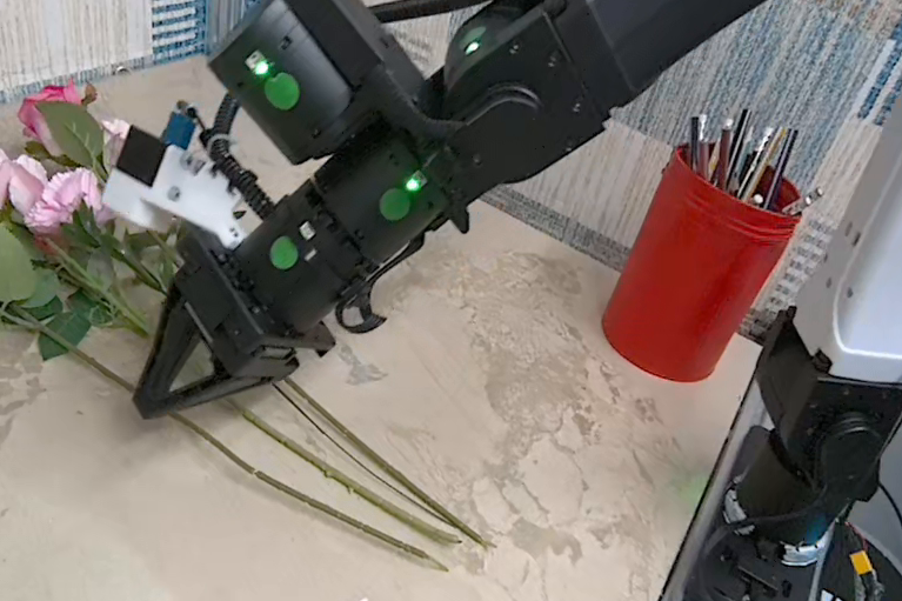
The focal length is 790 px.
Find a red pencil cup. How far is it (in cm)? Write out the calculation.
Pixel: (707, 248)
Edges: (632, 361), (732, 198)
Apparent size = sqrt((732 - 632)^2 + (361 - 198)^2) = 191 px
Real size: about 14.8 cm
Depth = focal length * real size / apparent size = 790 * 14.8 / 191 = 61.2 cm
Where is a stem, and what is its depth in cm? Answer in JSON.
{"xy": [25, 322], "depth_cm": 53.9}
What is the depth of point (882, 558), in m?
0.563
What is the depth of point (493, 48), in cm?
35.2
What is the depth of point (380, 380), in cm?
58.6
